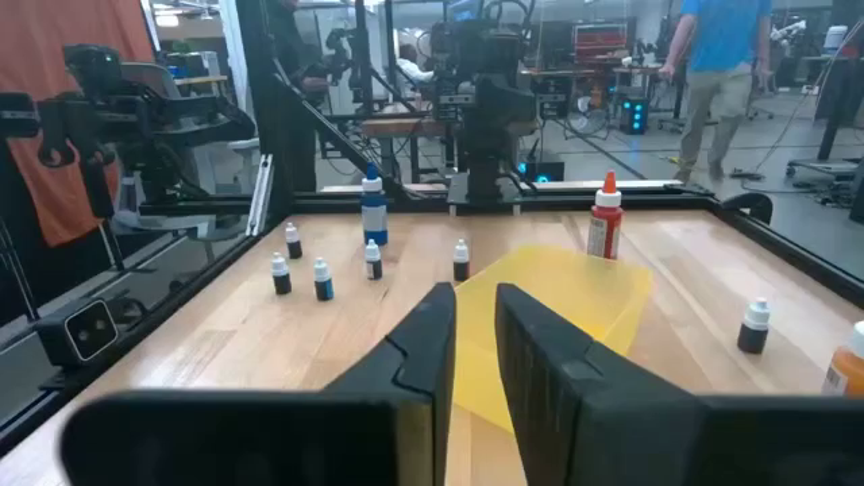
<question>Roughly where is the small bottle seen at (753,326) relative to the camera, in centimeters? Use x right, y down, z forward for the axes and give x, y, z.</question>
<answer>(26.9, 6.9, 36.2)</answer>
